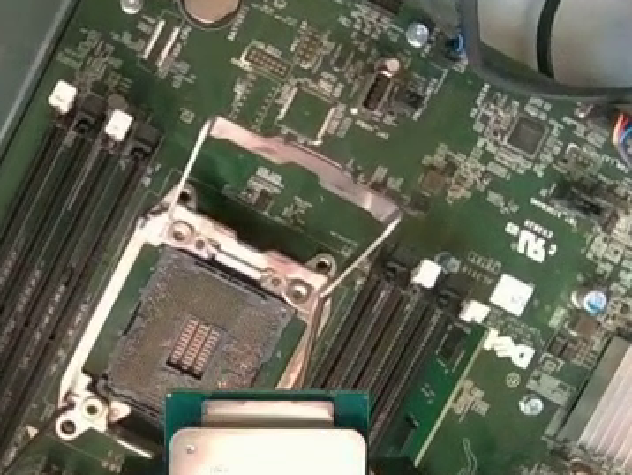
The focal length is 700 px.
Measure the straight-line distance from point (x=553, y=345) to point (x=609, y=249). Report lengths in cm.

4.1 cm

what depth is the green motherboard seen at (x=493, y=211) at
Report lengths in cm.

26.6 cm

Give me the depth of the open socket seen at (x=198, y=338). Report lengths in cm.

24.9 cm

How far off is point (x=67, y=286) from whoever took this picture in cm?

24.4 cm

